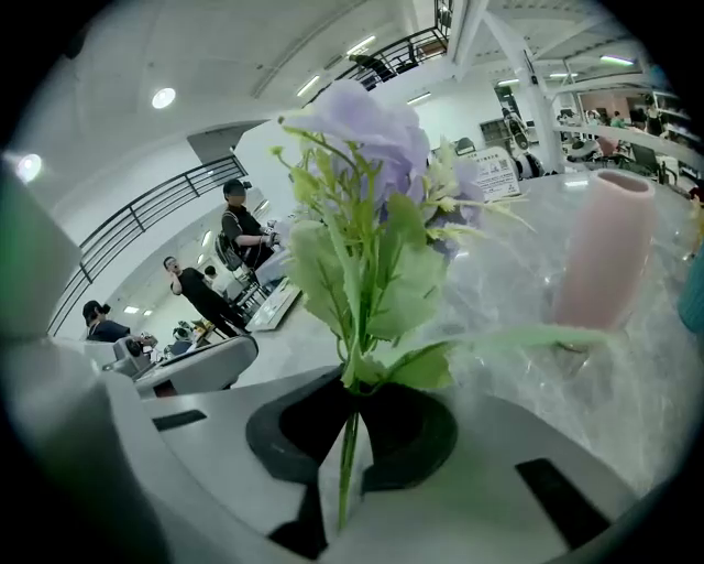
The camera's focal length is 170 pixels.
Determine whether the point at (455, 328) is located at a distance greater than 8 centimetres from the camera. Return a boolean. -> true
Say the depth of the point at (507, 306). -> Around 0.137 metres.
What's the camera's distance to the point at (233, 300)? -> It's roughly 2.387 metres from the lens.
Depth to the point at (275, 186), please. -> I'd estimate 3.505 metres.
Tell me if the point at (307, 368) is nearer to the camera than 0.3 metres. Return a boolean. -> true
